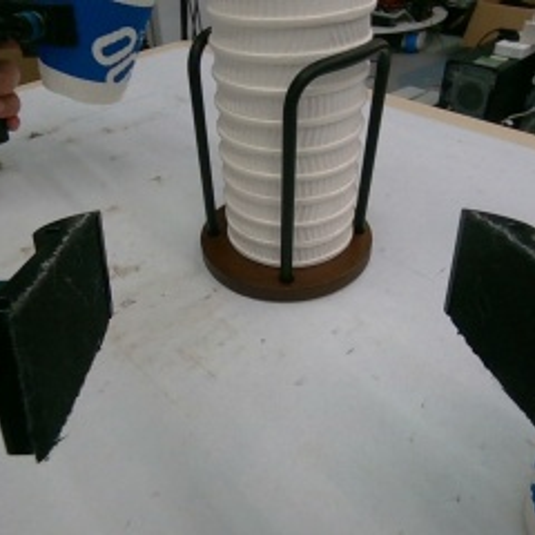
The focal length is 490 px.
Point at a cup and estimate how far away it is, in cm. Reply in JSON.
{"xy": [85, 70], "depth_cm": 31.4}
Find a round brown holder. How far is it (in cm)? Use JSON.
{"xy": [259, 281], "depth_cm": 27.1}
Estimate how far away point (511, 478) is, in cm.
18.9
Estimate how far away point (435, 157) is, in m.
0.395
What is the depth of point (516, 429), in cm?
20.6
